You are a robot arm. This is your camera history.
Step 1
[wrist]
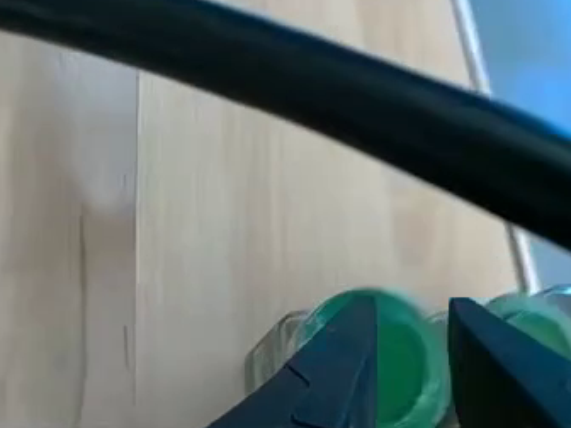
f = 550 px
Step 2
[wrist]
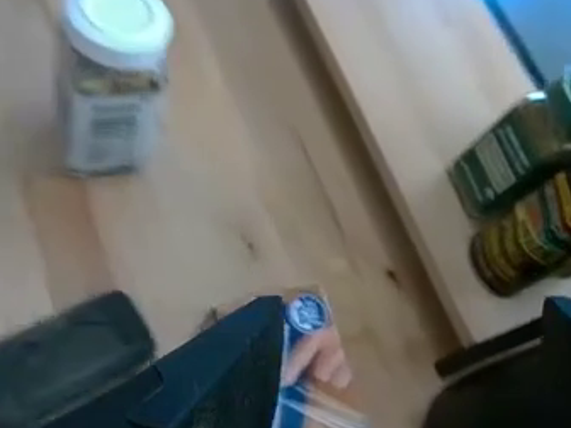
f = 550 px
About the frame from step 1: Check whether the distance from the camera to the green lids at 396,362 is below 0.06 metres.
no
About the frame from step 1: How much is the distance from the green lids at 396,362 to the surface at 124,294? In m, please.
Estimated: 0.183 metres.
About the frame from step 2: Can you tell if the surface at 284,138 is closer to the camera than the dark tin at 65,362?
no
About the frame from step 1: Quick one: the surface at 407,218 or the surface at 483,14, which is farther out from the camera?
The surface at 483,14 sits farther back.
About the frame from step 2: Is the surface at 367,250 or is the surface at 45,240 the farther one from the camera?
Probably the surface at 367,250.
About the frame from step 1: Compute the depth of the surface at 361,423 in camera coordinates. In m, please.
Somewhere near 0.071 metres.
